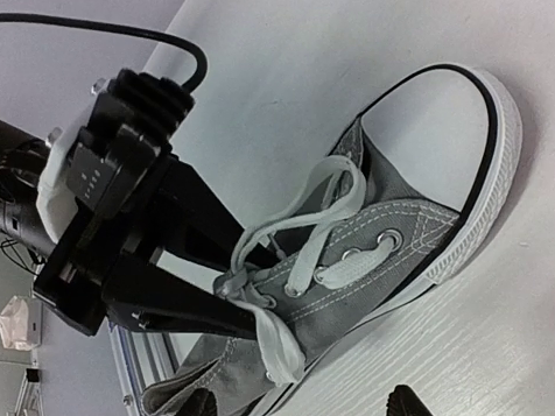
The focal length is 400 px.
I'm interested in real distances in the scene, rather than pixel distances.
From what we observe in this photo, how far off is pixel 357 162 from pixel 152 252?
0.105 m

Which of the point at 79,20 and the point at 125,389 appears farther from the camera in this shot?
the point at 79,20

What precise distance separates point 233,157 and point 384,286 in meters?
0.198

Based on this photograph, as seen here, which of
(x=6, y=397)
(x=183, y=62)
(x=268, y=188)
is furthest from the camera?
(x=6, y=397)

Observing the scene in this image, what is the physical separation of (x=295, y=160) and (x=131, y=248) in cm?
13.1

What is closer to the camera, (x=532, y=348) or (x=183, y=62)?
(x=532, y=348)

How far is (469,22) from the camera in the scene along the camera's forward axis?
19.1cm

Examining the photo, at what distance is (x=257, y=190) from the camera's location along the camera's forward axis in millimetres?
293

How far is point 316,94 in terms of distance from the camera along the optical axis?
270mm

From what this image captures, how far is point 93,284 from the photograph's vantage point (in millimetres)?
164

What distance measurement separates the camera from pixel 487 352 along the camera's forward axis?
15.1 cm

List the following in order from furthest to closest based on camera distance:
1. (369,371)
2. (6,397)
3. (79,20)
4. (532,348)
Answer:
(6,397) → (79,20) → (369,371) → (532,348)

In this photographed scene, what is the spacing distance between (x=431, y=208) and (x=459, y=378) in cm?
8.0

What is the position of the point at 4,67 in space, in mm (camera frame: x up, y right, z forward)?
(214, -428, 500)

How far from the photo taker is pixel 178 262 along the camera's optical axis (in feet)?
1.167

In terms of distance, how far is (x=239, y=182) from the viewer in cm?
31.3

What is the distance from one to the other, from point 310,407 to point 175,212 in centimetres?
13.4

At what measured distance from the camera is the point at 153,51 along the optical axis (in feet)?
1.939

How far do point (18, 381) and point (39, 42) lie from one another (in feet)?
5.476

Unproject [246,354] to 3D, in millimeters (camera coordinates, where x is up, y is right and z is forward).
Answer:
(-75, -16, 197)

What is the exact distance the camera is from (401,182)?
0.163 metres

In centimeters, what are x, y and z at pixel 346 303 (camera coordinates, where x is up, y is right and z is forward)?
(-4.1, 2.9, 16.7)

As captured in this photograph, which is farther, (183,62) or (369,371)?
(183,62)
